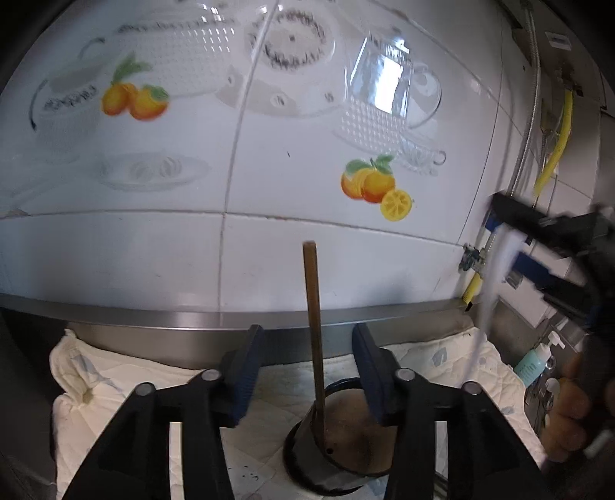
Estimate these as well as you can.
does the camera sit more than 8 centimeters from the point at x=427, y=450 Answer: nope
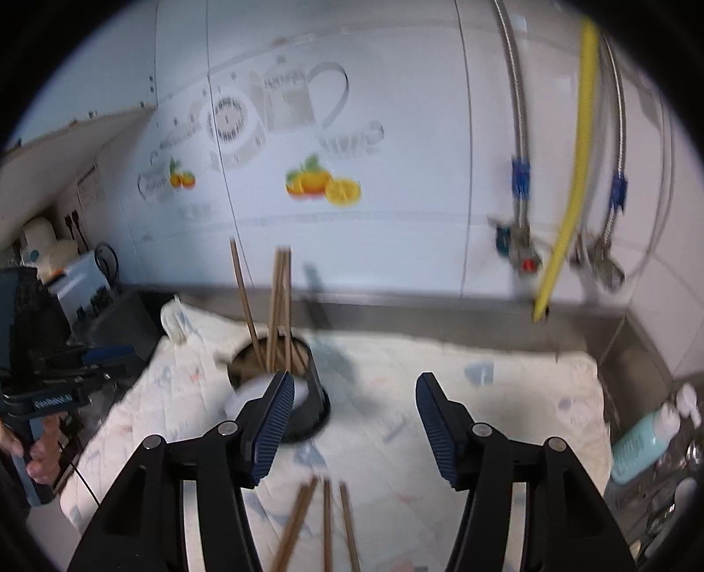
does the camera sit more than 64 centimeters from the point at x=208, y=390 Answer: nope
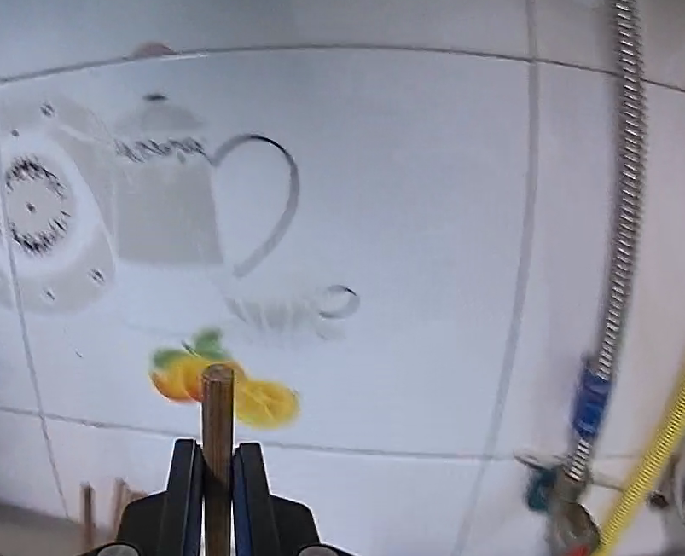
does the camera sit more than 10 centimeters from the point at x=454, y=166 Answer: yep
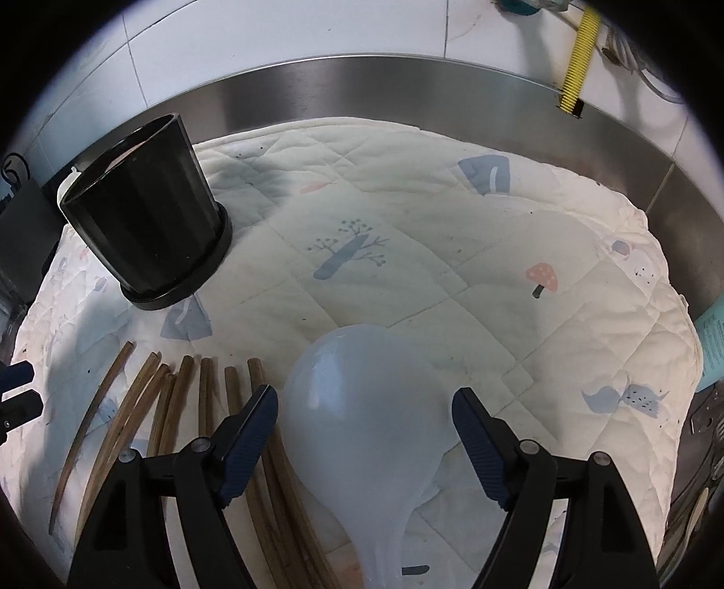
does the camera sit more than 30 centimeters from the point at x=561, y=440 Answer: nope
